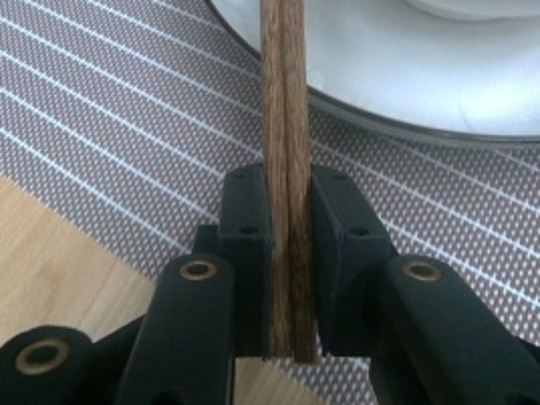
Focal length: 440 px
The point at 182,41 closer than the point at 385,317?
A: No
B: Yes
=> A: No
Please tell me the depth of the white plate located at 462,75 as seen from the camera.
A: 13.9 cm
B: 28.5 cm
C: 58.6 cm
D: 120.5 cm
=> A: 13.9 cm
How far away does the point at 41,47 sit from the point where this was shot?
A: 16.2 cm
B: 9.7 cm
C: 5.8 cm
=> A: 16.2 cm
